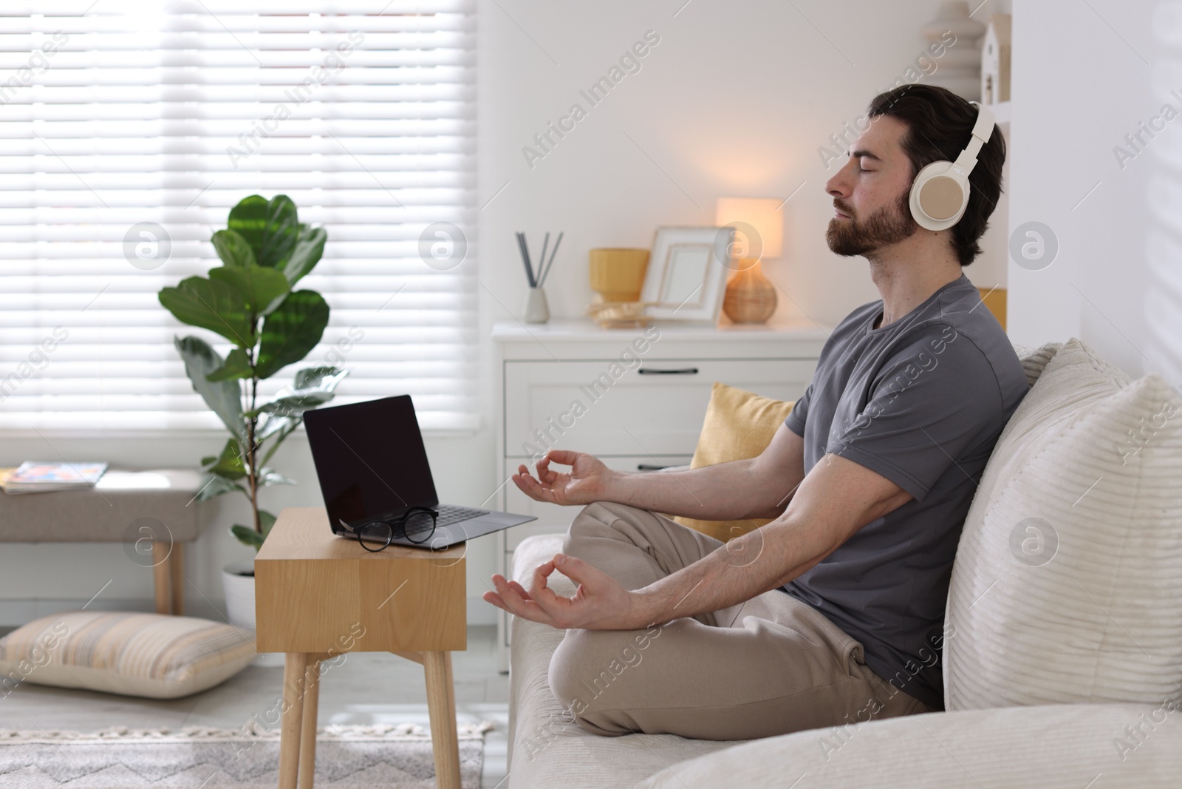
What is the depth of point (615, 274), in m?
3.174
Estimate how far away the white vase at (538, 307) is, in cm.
312.5
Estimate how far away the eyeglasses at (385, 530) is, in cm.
169.8
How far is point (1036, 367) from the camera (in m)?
1.506
